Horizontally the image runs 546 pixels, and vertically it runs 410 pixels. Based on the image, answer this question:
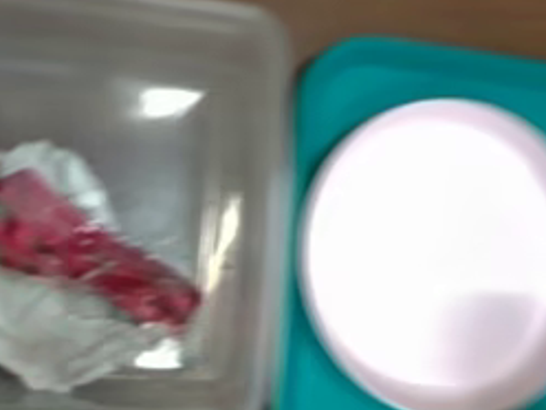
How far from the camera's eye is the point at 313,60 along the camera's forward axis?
1.421ft

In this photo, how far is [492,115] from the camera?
442 millimetres

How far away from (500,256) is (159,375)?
221mm

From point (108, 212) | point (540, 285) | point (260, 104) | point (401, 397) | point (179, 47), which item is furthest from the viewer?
point (540, 285)

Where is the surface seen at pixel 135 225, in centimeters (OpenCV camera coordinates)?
(-7.7, 1.2, 39.5)

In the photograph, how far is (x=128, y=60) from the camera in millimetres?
394

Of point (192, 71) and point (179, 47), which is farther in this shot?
point (192, 71)

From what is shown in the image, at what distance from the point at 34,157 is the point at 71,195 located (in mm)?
27

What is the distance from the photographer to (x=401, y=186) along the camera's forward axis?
0.440 meters

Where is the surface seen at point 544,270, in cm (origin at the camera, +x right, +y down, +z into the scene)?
(16.8, 4.1, 46.2)

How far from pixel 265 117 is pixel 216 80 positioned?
0.093 metres

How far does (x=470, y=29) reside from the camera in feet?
1.548

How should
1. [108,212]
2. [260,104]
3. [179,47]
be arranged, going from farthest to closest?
[108,212] > [179,47] > [260,104]

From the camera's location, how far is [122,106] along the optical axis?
39.9cm

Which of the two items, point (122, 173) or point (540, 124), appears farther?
point (540, 124)

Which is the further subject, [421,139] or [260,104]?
[421,139]

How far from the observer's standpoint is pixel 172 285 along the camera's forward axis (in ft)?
1.192

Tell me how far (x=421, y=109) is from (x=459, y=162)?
4.6cm

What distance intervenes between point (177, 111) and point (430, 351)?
20.6cm

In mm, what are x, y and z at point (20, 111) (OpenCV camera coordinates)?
(-138, -51, 382)

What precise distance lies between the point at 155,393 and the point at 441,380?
0.564 feet

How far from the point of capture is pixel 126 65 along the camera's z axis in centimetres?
39.5

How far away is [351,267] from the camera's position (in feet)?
1.394
